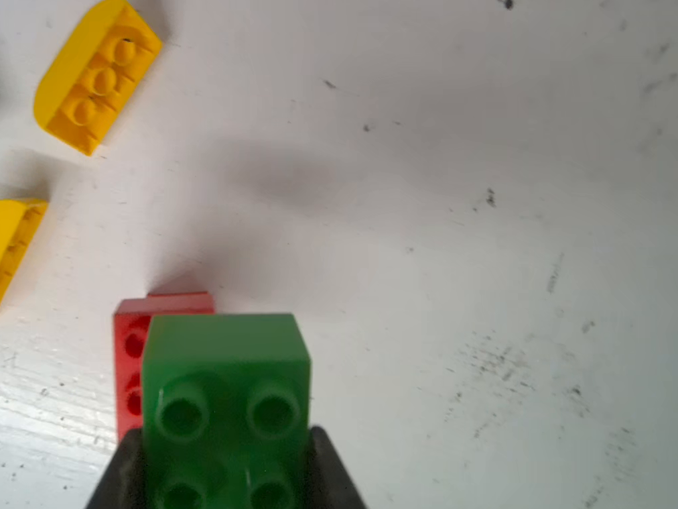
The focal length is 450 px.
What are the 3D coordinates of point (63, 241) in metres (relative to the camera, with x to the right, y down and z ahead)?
(-0.137, -0.005, 0.203)

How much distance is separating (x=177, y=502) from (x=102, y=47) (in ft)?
0.565

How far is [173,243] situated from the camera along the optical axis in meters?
0.221

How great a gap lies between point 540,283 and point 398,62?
0.138m

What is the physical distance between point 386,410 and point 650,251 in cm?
17.1

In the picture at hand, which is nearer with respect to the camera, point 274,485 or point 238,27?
point 274,485

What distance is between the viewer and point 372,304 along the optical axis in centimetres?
25.9

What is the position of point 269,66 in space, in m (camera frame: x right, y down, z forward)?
(-0.036, -0.091, 0.225)

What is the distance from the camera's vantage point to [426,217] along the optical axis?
0.263m

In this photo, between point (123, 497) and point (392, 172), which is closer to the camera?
point (123, 497)

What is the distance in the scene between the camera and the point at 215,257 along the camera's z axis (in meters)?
0.229

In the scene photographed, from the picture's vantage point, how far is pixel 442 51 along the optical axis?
0.254 metres

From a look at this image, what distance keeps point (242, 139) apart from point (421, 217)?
105 millimetres

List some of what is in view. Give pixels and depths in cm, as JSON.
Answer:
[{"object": "green brick", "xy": [225, 353], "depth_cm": 8.4}]

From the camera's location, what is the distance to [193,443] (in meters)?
0.082

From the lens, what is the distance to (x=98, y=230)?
0.207 m

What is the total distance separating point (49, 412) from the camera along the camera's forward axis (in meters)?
0.212
